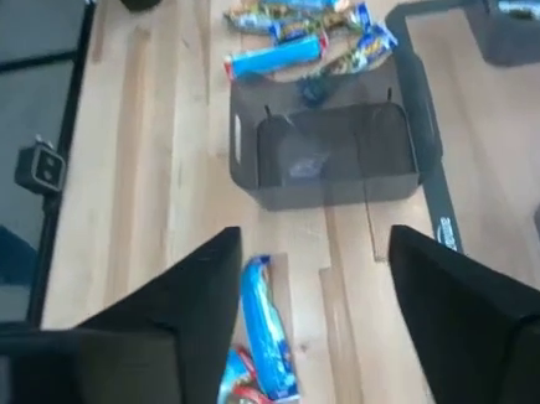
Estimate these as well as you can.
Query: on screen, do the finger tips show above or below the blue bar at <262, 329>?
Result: above
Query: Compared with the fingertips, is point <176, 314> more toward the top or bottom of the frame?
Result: bottom
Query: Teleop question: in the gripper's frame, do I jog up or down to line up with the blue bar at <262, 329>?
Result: down
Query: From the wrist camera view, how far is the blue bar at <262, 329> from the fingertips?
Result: 29.7 centimetres
